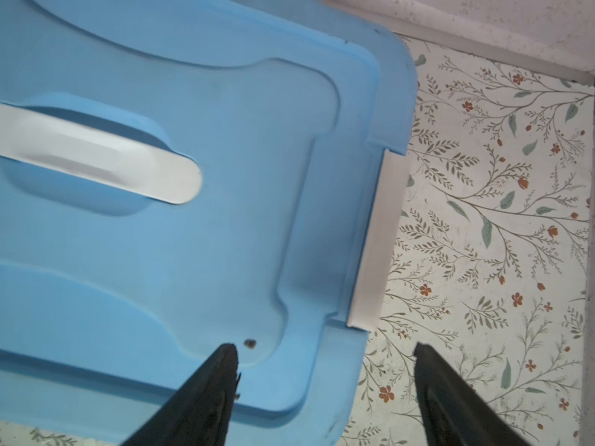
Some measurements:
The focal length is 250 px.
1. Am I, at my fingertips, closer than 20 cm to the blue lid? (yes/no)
yes
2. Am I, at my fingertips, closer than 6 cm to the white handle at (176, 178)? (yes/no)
no
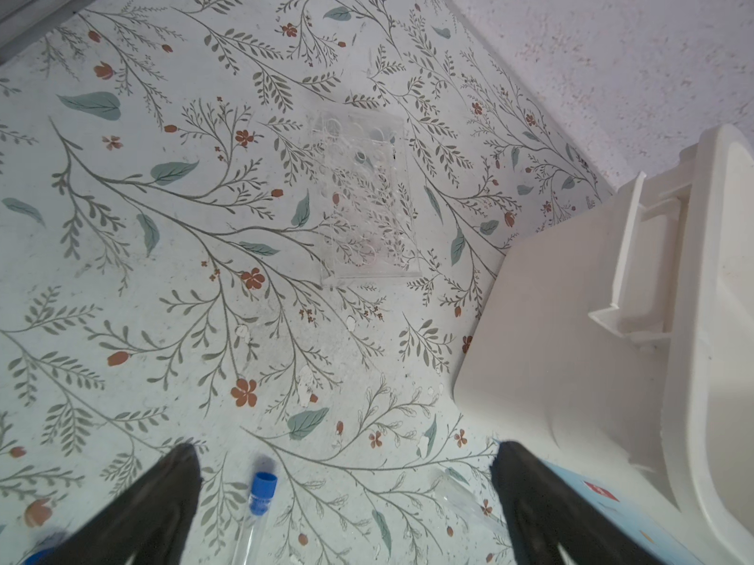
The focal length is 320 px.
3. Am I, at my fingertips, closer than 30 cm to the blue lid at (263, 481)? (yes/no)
yes
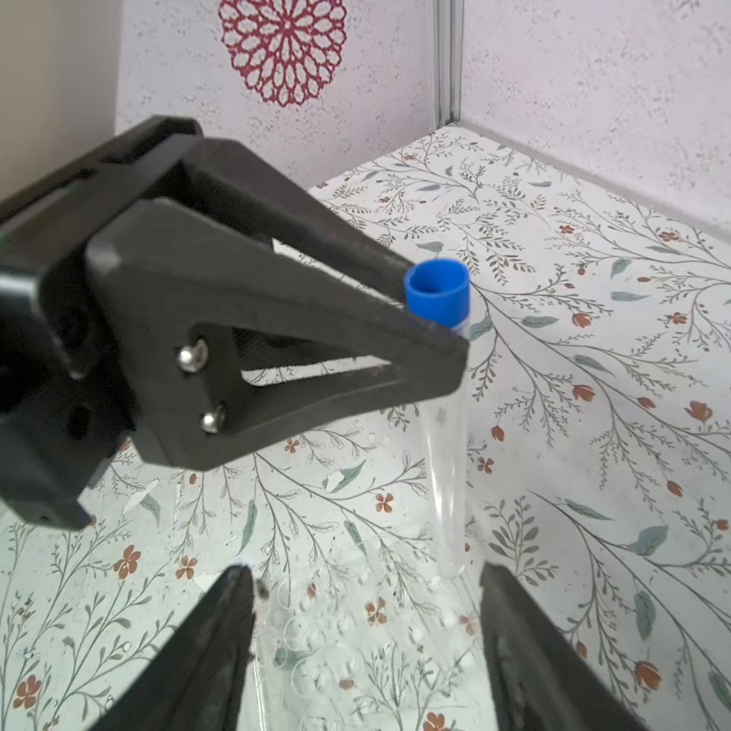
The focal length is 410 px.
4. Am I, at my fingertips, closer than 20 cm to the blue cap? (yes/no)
yes
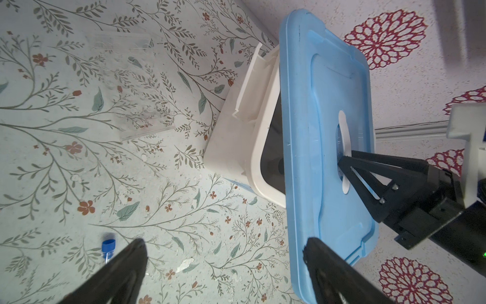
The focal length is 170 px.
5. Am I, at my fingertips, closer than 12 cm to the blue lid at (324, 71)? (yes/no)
no
